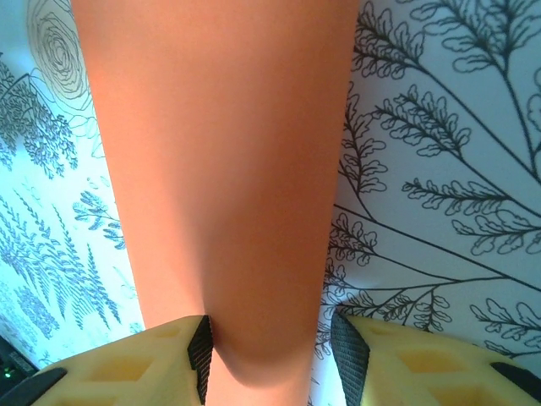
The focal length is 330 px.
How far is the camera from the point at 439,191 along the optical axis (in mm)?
64

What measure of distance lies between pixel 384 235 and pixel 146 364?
0.06 m

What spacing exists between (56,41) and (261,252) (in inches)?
4.00

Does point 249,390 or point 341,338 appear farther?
point 249,390

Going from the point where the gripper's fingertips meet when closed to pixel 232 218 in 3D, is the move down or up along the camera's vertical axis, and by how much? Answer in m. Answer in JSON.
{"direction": "up", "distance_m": 0.032}

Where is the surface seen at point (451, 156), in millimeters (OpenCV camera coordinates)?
(33, -9, 60)

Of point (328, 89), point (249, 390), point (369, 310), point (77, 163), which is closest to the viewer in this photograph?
point (328, 89)

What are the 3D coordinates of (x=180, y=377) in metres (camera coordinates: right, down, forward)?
(-0.018, 0.035, 0.065)

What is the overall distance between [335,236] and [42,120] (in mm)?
132

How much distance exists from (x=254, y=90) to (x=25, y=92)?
0.12m

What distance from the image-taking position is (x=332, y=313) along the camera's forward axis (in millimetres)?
91

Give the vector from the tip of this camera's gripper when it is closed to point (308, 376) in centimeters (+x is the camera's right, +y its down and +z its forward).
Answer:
(1.0, 2.1, 1.3)

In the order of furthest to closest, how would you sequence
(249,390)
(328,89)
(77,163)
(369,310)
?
(77,163)
(249,390)
(369,310)
(328,89)

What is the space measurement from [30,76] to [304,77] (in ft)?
0.41

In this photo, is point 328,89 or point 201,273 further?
point 201,273

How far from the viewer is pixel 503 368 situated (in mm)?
61

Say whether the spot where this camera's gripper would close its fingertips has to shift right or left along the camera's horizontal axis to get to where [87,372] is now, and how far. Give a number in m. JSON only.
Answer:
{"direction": "left", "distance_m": 0.036}

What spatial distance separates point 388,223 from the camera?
72 millimetres

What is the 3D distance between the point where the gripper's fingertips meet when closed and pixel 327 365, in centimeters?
2.2

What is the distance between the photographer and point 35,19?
0.11 metres

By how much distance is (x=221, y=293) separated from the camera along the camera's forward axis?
93 mm

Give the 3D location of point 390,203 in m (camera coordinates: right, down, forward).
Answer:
(0.025, 0.000, 0.070)

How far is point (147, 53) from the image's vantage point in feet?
0.26

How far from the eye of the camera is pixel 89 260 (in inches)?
6.53

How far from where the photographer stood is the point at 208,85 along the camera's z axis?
0.07 meters

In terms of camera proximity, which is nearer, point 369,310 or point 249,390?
point 369,310

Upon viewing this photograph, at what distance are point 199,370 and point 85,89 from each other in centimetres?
9.8
